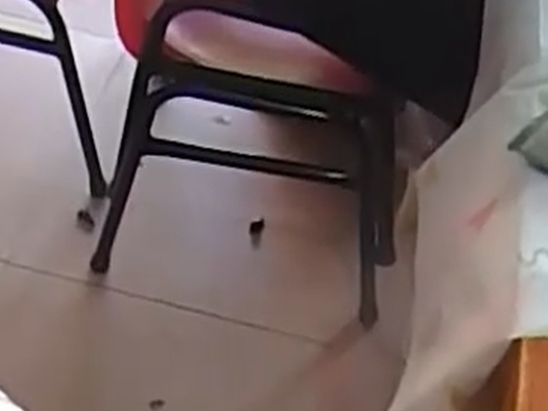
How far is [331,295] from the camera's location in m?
1.362

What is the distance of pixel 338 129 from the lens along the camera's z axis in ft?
3.775

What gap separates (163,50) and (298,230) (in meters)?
0.365

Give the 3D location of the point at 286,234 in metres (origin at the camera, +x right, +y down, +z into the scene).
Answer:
(0.015, 0.040, 1.376)

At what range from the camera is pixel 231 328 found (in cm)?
123.8

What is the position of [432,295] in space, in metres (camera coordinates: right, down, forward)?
(0.096, 0.055, 0.632)

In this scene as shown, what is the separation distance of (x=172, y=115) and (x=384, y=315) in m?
0.373

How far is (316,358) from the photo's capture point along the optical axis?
118.6 cm

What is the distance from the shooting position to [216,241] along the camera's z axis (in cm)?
138.0

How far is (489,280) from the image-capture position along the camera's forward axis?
0.566 metres

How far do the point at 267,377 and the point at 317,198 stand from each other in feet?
0.932

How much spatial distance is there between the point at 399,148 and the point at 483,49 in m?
0.358

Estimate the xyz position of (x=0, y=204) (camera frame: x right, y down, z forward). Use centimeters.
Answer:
(-37.4, 0.0, 141.2)

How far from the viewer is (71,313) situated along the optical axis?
1.250 m

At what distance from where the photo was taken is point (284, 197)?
1360 mm

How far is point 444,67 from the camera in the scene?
3.541ft

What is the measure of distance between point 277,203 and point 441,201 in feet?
2.208

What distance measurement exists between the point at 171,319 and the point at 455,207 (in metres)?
0.643
